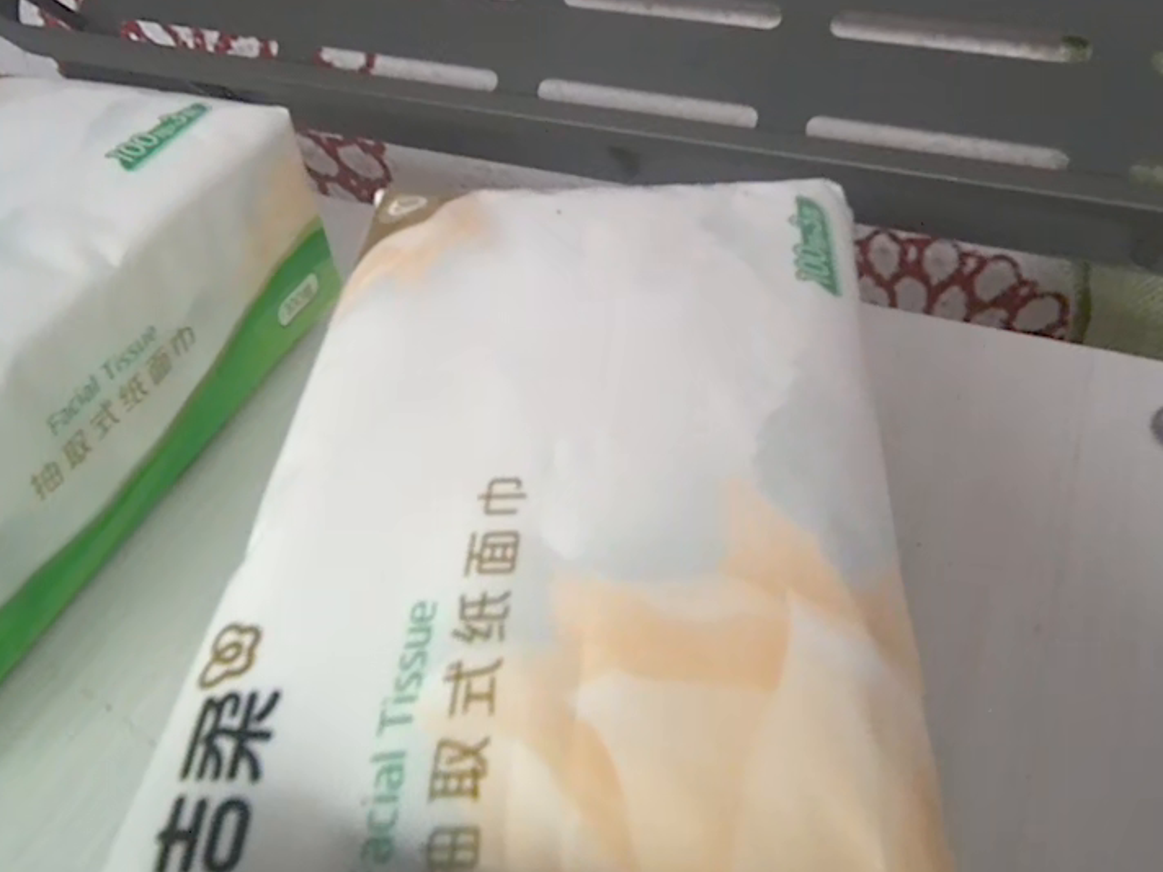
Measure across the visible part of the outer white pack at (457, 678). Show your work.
Physical span ~ 8.0 cm
Endpoints: (195, 663), (922, 707)
Span in the image = sqrt((922 - 195)**2 + (707 - 663)**2) = 728 px
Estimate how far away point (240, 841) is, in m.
0.109
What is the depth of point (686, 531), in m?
0.132
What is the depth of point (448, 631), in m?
0.123
